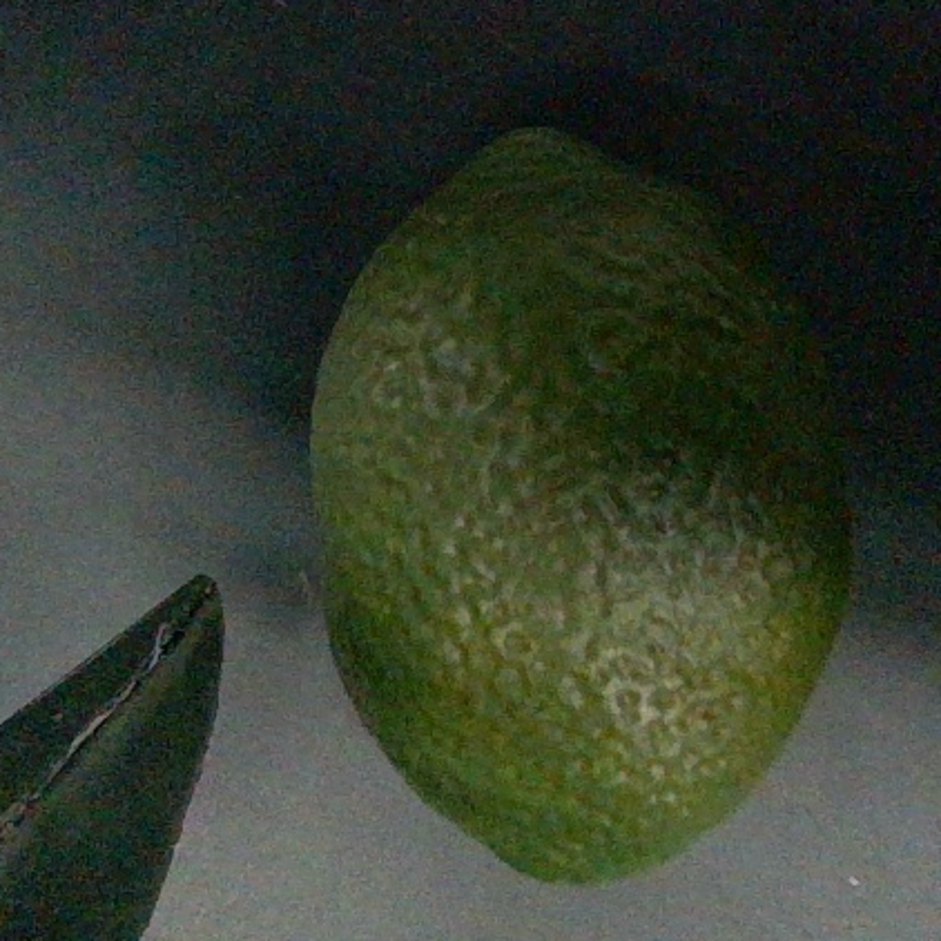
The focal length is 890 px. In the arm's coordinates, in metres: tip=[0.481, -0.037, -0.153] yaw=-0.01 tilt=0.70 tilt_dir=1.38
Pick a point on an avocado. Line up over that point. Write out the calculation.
Avocado: at (580, 516)
Spot straight below the gripper: (583, 615)
Gap right in the image ≈ -0.005 m
Gap up in the image ≈ 0.010 m
Image right, in the arm's axes = (cos(yaw), sin(yaw)) = (cos(-0.01), sin(-0.01)) = (1.000, -0.010)
Image up, in the arm's axes = (-sin(yaw), cos(yaw)) = (0.010, 1.000)
Move = gap right × image right + gap up × image up = -0.005 × (1.000, -0.010) + 0.010 × (0.010, 1.000) = (-0.005, 0.010) m
Target = tip + move = (0.481, -0.037) + (-0.005, 0.010) = (0.476, -0.027) m
Length of the move = √((-0.005)² + 0.010²) = 0.011 m
Lined up before the move (within 0.02 m)? 0.011 < 0.02, so yes
